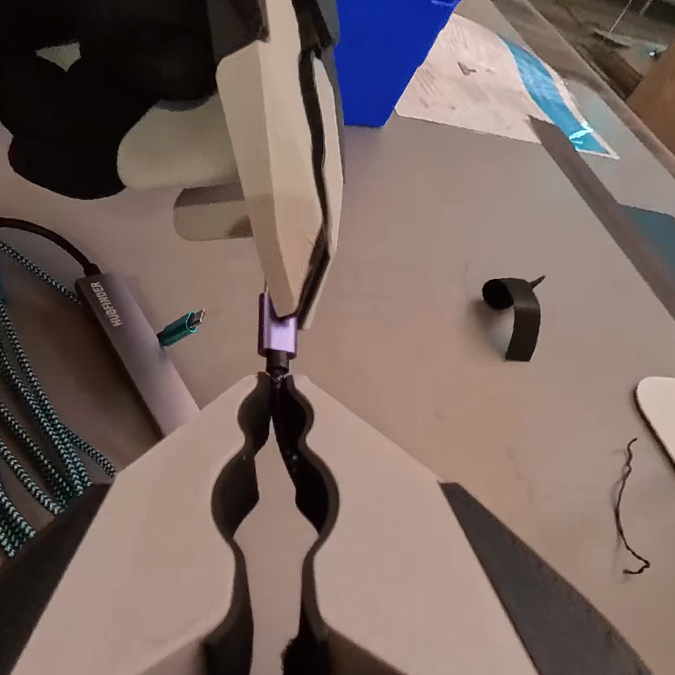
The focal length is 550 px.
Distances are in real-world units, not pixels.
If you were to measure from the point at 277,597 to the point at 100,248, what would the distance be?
194 mm

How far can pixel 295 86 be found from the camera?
163 millimetres

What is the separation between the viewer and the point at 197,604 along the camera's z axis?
67 millimetres

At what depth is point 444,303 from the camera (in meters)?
0.365

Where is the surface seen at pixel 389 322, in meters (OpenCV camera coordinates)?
(0.028, -0.005, 0.331)

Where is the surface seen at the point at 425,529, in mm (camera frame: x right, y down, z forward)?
(13, 30, 84)

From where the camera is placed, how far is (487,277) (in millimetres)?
404

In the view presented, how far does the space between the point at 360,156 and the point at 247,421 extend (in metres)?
0.373

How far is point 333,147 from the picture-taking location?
0.195m

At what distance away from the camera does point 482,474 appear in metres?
0.276

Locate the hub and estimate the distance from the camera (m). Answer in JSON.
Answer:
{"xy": [132, 335], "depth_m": 0.239}

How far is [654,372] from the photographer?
1.313 ft

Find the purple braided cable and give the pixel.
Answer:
[279,333]

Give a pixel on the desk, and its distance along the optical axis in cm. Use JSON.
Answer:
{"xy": [439, 357], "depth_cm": 32.6}

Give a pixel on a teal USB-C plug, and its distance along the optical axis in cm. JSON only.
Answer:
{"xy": [181, 328], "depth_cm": 23.9}

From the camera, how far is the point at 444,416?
29.5 cm
